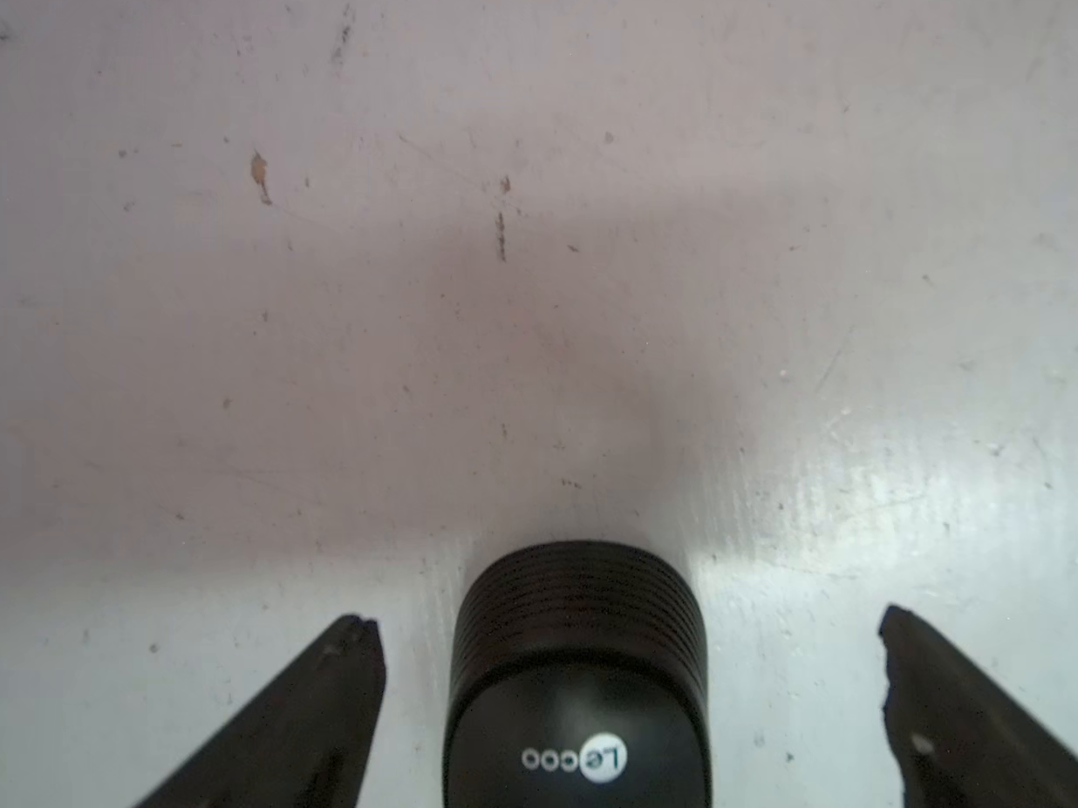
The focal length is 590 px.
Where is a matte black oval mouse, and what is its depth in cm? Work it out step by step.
Position in the image: (577, 711)
Opposite edges: (451, 696), (705, 696)
Size in pixels = 705 − 451 = 254 px
Actual size ≈ 5.3 cm
Distance from the camera = focal length × actual size ÷ size in pixels = 590 × 5.3 ÷ 254 = 12.3 cm
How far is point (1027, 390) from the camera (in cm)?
14.2
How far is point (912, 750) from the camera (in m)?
0.086
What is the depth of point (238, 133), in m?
0.136
